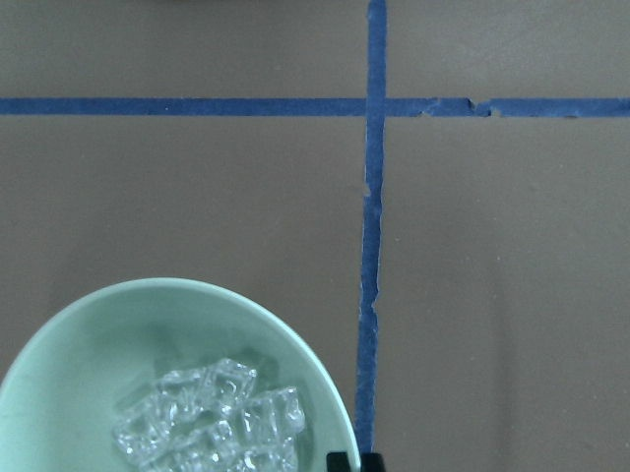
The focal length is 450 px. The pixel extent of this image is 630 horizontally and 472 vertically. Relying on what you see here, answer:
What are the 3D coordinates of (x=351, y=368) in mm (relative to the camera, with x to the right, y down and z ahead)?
(18, 68, 232)

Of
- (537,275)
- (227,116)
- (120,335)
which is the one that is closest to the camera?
(120,335)

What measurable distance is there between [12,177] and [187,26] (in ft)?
0.435

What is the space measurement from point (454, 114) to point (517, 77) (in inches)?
1.48

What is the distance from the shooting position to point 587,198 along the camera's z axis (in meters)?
0.228

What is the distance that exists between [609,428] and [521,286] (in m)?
0.078

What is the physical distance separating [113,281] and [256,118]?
0.390ft

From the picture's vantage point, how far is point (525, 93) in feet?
0.773

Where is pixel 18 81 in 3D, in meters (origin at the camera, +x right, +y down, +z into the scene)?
(-0.174, -0.090, 0.265)

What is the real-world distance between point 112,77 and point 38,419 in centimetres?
18.2

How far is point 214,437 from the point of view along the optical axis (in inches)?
8.46

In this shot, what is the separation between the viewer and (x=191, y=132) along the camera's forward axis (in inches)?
9.93

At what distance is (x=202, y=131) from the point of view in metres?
0.252

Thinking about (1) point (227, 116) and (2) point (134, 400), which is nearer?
(2) point (134, 400)

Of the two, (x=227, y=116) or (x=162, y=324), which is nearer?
(x=162, y=324)

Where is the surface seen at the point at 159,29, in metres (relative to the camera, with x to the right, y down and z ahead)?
(-0.089, -0.117, 0.259)

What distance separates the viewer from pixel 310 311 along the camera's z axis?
0.777 feet

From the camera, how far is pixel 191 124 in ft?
0.829

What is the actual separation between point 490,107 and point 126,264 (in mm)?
212

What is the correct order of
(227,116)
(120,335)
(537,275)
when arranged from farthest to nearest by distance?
(227,116)
(537,275)
(120,335)

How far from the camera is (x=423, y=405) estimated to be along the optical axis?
0.746 feet

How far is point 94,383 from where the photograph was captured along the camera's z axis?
0.210 meters

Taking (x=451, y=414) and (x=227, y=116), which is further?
(x=227, y=116)
